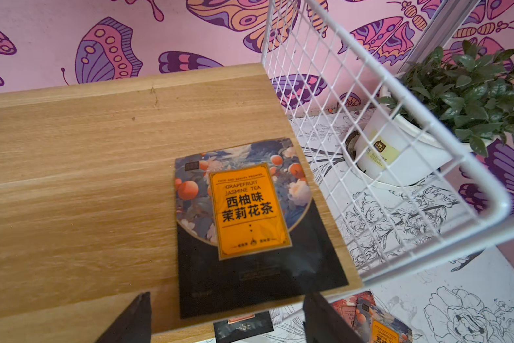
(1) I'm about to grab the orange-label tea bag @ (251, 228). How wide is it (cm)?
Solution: 3.8 centimeters or so.
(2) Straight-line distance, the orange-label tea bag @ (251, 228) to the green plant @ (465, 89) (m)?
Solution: They're about 0.382 meters apart.
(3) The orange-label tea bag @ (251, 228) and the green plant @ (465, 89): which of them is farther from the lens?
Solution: the green plant
